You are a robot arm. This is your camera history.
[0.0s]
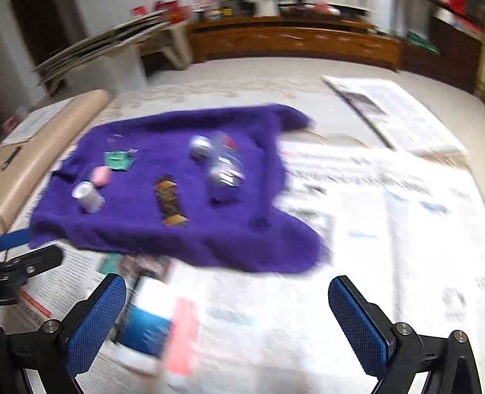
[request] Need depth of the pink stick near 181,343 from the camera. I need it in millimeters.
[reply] 166 millimetres
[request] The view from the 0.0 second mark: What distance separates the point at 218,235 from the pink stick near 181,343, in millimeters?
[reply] 97 millimetres
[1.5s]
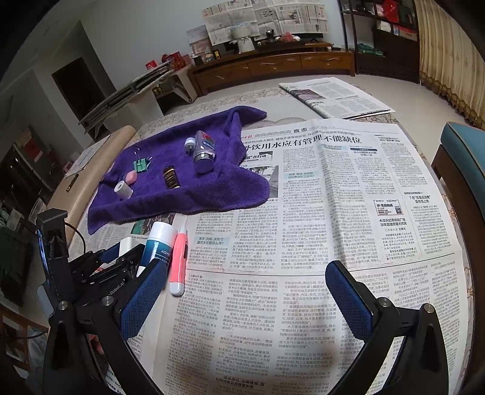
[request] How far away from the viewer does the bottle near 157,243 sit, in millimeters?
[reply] 198 millimetres
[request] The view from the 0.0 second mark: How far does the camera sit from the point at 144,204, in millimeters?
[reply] 264 millimetres
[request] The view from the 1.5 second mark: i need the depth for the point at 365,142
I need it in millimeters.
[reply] 247 millimetres
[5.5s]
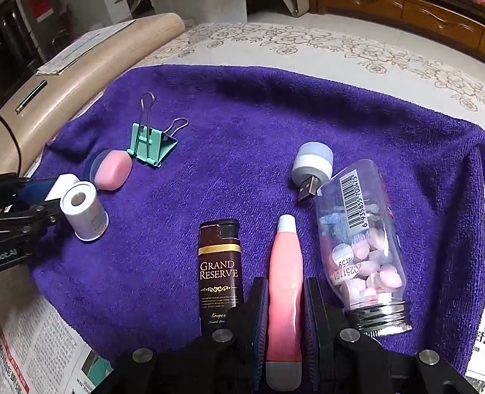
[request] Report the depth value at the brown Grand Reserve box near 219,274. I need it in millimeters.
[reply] 124 millimetres
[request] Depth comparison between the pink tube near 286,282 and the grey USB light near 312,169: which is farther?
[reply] the grey USB light
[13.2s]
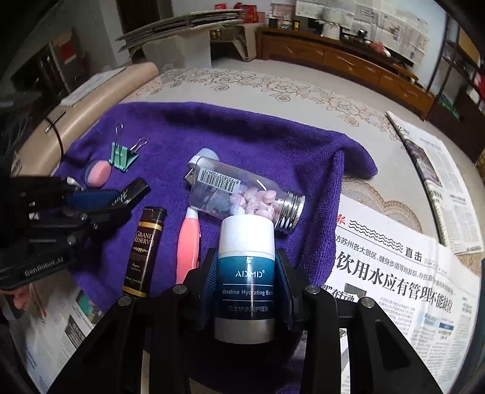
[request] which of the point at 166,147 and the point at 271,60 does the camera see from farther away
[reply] the point at 271,60
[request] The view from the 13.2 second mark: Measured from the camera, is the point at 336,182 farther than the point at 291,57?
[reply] no
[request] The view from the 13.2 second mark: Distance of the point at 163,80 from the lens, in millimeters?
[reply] 334 millimetres
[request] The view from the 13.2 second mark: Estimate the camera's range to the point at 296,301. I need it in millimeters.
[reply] 71 millimetres
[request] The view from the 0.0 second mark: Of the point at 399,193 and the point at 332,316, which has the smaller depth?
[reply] the point at 332,316
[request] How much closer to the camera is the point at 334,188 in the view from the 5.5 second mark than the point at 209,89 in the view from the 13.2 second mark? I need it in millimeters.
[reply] 157 millimetres
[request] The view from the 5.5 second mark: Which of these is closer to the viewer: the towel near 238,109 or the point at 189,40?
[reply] the towel near 238,109
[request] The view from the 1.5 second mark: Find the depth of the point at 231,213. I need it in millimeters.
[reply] 237 millimetres
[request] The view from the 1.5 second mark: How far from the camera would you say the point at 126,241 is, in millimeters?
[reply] 224 millimetres
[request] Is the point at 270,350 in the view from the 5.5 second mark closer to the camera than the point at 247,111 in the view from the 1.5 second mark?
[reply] yes
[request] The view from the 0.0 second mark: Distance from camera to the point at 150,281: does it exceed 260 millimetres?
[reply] no
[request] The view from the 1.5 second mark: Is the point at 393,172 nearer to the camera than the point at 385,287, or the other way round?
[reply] the point at 385,287
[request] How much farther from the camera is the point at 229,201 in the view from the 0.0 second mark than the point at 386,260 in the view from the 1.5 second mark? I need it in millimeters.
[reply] 106 millimetres
